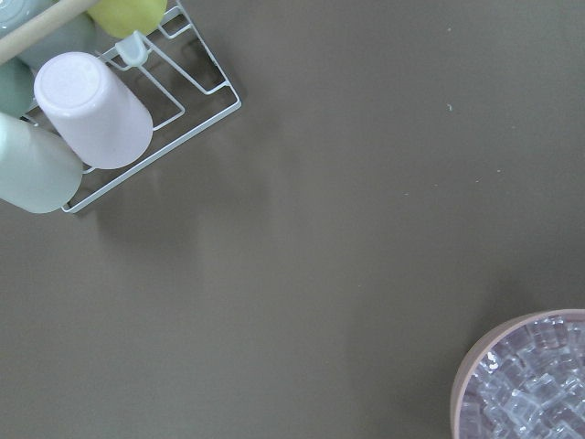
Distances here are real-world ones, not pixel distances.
Kindly provide the distance between the spot at pixel (441, 161) and the spot at pixel (209, 380). Use a full sentence.
The actual distance between the spot at pixel (441, 161) and the spot at pixel (209, 380) is close to 33.9 centimeters.
Quick sanity check: the spot at pixel (209, 380) more than 80 centimeters out from the camera? Reply YES or NO.
NO.
Depth of the spot at pixel (186, 20) from the viewer? Use a full sentence.
The camera sees the spot at pixel (186, 20) at a depth of 47.2 centimeters.
Is the spot at pixel (538, 315) further away from the camera than the spot at pixel (441, 161)? Reply YES or NO.
NO.
please estimate depth for the spot at pixel (130, 198)
Use a full sentence.
The camera sees the spot at pixel (130, 198) at a depth of 46.9 centimeters.
Estimate the distance from the camera to the spot at pixel (173, 184). Use a full sentence.
The camera is separated from the spot at pixel (173, 184) by 46.8 centimeters.
